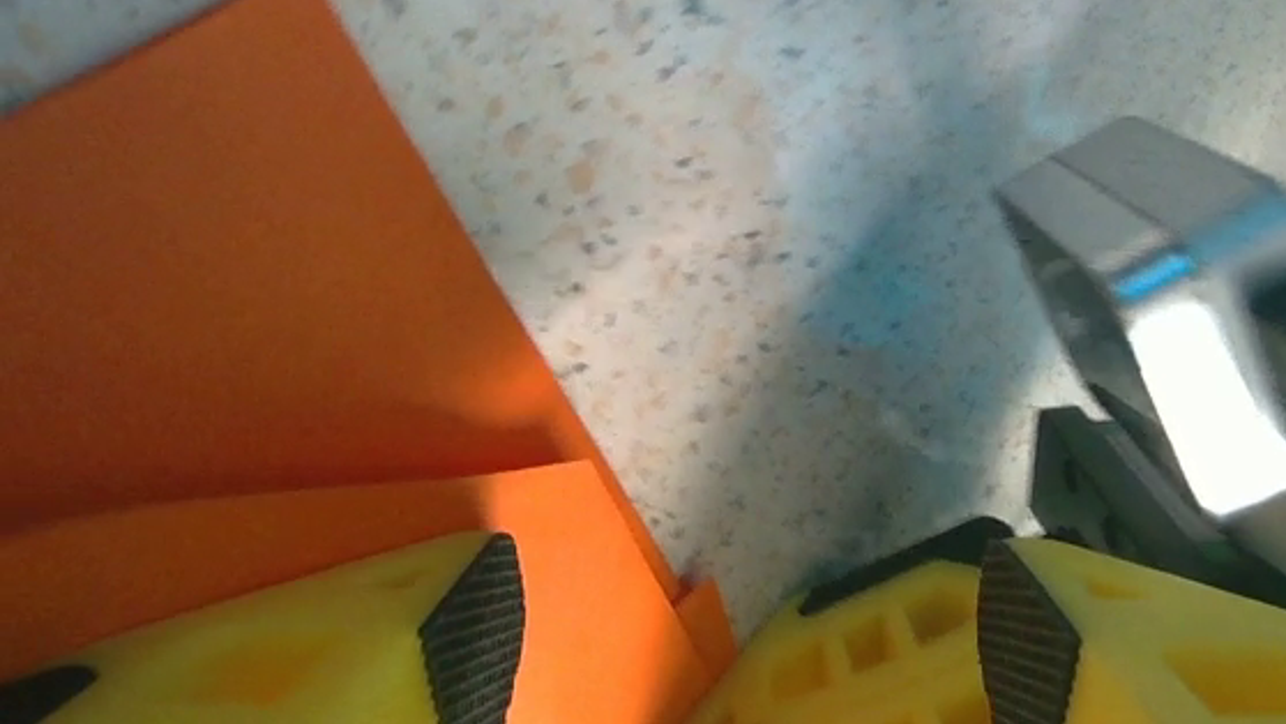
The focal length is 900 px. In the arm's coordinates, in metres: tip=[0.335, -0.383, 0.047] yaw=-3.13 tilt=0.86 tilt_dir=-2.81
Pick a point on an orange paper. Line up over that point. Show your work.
Orange paper: pixel (254, 319)
Spot straight below the gripper: (574, 483)
Offset right in the picture ~ -0.035 m
Offset up in the picture ~ 0.030 m
Picture right, in the arm's axes = (cos(yaw), sin(yaw)) = (cos(-3.13), sin(-3.13)) = (-1.000, -0.012)
Picture up, in the arm's axes = (-sin(yaw), cos(yaw)) = (0.012, -1.000)
Move = offset right * picture right + offset up * picture up = -0.035 * (-1.000, -0.012) + 0.030 * (0.012, -1.000) = (0.035, -0.030) m
New position = tip + move = (0.335, -0.383) + (0.035, -0.030) = (0.370, -0.413) m
Length of the move = sqrt(0.035**2 + (-0.030)**2) = 0.046 m
Already lined up (within 0.02 m)? 0.046 >= 0.02, so no
